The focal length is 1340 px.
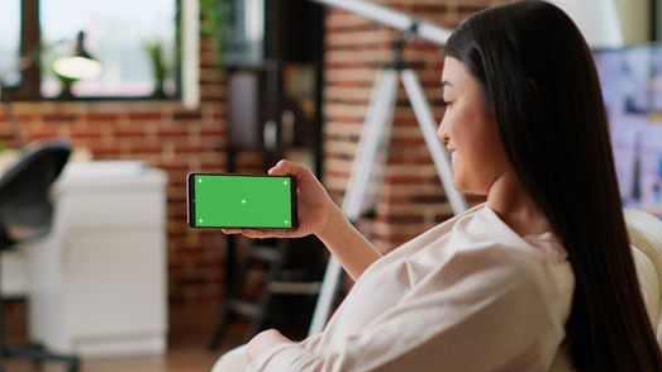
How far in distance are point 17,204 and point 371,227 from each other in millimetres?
1359

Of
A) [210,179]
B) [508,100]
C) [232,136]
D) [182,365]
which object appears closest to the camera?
[508,100]

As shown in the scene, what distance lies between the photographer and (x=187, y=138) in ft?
21.3

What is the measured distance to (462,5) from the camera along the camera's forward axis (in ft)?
17.1

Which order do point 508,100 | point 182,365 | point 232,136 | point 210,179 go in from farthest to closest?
point 232,136 → point 182,365 → point 210,179 → point 508,100

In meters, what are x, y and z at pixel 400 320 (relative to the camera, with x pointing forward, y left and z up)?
(1.57, -0.08, -0.16)

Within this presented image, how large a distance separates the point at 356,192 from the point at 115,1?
7.33 feet

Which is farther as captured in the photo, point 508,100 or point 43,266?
point 43,266

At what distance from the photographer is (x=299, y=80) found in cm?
579

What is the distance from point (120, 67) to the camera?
6.42 meters

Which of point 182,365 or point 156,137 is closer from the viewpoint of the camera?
point 182,365

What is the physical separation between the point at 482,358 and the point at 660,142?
9.56ft

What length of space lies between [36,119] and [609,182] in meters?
4.89

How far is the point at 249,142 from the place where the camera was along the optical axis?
19.4ft

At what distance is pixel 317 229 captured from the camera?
2.11 meters

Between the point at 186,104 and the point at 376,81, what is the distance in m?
1.62

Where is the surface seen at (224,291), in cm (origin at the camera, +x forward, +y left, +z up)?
(661, 52, -52)

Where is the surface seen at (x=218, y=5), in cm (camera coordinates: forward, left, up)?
(619, 52, 83)

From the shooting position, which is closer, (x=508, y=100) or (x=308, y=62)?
(x=508, y=100)

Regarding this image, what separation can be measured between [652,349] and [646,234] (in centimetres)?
77

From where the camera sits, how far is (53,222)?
16.7ft

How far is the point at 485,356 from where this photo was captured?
1.55 meters

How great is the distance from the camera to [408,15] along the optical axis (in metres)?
4.53
